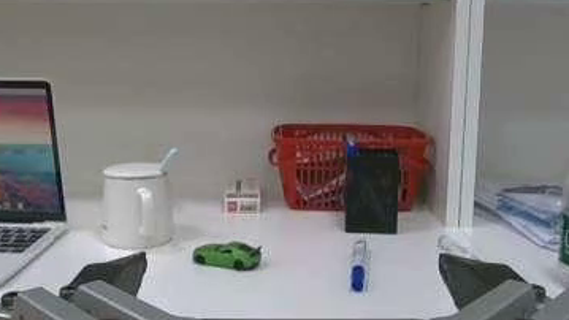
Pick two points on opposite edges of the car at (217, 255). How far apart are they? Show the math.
Actual span ≈ 7.8 cm
Edge pixels: (192, 255), (262, 255)
Apparent span = 262 - 192 = 70 px
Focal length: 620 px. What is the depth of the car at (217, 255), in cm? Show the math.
Distance from the camera = focal length * actual span / apparent span = 620 * 7.8 / 70 = 69.1 cm
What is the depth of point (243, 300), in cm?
60.2
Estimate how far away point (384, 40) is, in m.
1.016
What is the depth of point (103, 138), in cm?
105.4
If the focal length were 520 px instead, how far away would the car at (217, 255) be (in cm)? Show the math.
Distance from the camera = focal length * actual span / apparent span = 520 * 7.8 / 70 = 57.9 cm
